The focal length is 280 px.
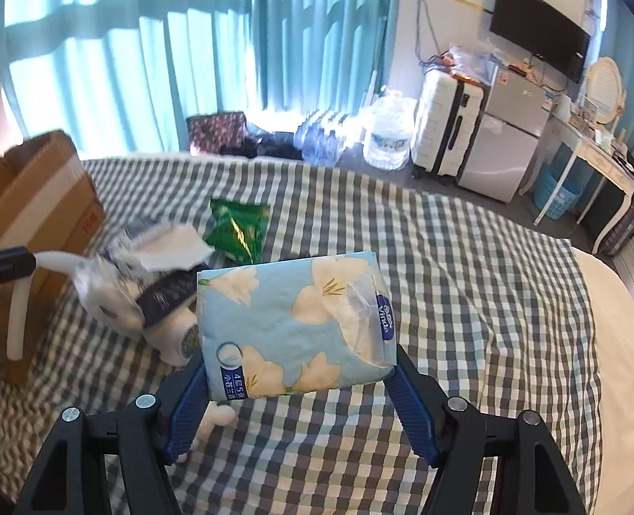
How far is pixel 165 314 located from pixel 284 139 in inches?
61.21

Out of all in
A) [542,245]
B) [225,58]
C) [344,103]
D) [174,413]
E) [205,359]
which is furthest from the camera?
[344,103]

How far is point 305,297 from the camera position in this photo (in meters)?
0.099

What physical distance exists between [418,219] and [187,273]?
0.261 m

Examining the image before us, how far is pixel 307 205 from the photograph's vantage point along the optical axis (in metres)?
0.319

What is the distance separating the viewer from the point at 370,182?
33.4 cm

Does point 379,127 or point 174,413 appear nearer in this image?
point 174,413

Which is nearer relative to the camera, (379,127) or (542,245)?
(542,245)

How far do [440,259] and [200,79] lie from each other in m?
1.580

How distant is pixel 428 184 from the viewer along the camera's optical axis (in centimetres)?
147.9

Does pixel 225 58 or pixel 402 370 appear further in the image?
pixel 225 58

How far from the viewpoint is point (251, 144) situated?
53.55 inches

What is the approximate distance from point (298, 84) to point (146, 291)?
1.954 metres

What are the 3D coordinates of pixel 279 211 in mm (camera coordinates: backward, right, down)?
(-310, -42, -52)

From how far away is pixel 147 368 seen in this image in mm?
198

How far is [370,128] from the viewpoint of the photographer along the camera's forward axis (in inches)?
56.67

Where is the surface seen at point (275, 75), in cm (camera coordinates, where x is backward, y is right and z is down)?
(-164.7, -26.8, -127.8)

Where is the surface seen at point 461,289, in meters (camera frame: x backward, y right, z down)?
(-0.265, 0.152, 0.032)

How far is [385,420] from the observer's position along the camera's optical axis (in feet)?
0.577

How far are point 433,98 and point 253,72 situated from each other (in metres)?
1.193

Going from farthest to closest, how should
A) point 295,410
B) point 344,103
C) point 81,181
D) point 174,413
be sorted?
point 344,103
point 81,181
point 295,410
point 174,413

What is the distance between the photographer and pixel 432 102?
1170mm

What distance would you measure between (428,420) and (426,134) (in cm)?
153.7
